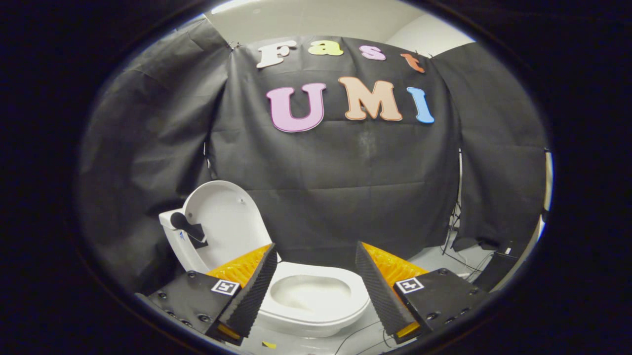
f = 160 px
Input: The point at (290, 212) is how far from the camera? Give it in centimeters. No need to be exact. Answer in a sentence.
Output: The point at (290, 212) appears at a camera distance of 79 cm.
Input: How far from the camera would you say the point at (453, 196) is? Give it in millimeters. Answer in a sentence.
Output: The point at (453, 196) is at a depth of 852 mm.
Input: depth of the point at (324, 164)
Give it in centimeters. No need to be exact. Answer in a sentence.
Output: In this image, the depth of the point at (324, 164) is roughly 76 cm.
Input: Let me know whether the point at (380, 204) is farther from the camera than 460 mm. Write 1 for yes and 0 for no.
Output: 1
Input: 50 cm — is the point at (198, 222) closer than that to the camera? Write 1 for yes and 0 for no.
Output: 1
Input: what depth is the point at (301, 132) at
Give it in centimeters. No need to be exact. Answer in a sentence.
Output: The distance between the lens and the point at (301, 132) is 74 cm.
